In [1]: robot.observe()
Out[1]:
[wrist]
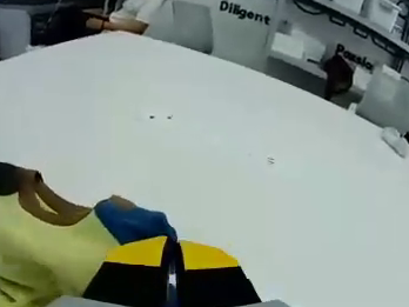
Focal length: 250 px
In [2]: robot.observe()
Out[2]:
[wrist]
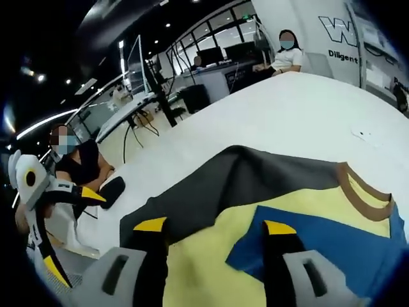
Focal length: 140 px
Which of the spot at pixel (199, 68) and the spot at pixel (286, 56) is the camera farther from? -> the spot at pixel (199, 68)
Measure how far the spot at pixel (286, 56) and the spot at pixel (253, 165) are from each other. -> 158.6 centimeters
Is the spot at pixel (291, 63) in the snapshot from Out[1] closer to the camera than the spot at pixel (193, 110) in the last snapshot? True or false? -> true
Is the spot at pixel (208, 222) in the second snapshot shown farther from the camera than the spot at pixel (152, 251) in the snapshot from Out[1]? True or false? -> true
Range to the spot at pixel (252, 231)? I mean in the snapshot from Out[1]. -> 29.6 centimeters
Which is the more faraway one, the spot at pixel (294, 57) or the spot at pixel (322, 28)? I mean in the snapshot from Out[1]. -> the spot at pixel (322, 28)
